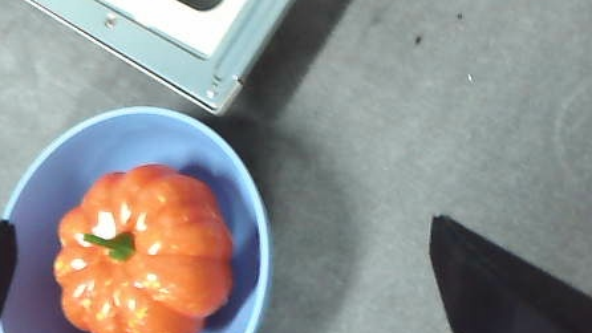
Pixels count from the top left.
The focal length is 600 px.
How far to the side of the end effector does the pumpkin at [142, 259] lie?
left by 34 mm

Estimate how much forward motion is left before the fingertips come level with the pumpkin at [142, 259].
104 mm

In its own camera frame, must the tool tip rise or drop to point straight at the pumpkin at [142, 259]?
down

